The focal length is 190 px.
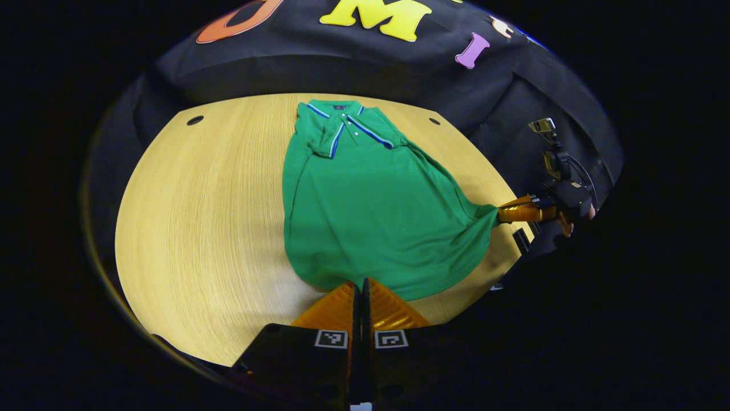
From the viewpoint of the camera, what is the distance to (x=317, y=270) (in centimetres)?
18.1

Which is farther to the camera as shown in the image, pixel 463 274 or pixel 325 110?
pixel 325 110

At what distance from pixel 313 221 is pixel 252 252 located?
0.282ft

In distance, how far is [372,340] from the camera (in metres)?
0.062

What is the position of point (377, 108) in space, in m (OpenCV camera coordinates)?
(0.042, -0.355, 0.488)

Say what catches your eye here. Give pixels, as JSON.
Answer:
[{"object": "wooden table", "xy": [199, 228]}]

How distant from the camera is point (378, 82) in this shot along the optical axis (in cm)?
51.5

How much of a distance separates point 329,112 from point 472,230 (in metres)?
0.438

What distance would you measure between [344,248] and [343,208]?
0.206 feet

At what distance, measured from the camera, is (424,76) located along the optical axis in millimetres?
507

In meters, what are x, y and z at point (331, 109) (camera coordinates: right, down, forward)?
(-0.086, -0.299, 0.413)

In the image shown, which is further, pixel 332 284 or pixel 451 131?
pixel 451 131

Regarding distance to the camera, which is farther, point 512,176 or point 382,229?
point 512,176

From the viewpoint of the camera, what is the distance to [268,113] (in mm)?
344

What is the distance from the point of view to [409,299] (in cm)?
18.9

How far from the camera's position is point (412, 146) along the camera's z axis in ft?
1.248

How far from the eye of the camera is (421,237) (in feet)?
0.817

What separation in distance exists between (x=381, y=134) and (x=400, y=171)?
0.411 feet
